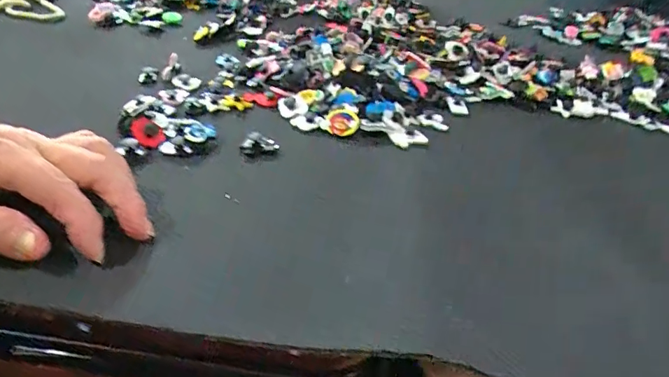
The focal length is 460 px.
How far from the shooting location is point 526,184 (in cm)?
42.7

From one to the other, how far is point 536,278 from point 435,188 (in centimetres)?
15.4

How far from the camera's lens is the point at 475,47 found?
0.571 meters

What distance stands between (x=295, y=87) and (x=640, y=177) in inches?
13.10

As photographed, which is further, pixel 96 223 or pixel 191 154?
pixel 191 154

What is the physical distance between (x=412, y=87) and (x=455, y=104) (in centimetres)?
4.6

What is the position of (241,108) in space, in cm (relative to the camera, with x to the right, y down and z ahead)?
(-8.4, -7.2, 41.7)

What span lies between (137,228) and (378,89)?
0.859ft

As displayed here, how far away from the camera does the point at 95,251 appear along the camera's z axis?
24.8cm

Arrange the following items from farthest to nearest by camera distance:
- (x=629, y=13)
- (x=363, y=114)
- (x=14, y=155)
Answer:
(x=629, y=13)
(x=363, y=114)
(x=14, y=155)

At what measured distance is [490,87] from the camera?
0.485m

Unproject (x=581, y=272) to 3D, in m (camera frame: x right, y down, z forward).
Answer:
(0.238, 0.081, 0.447)

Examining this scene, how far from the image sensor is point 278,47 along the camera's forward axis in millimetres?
526

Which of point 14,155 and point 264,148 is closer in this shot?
point 14,155

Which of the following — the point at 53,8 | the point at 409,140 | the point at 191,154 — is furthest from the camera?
the point at 53,8

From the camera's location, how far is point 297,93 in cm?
43.3

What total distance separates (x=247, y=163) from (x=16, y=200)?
5.92 inches

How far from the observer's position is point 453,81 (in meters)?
0.507

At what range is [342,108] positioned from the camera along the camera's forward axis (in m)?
0.408

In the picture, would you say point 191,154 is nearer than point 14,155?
No

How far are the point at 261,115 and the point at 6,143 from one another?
0.684 ft

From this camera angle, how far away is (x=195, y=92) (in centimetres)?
42.9

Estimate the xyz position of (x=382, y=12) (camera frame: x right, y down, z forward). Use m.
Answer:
(0.070, -0.255, 0.673)
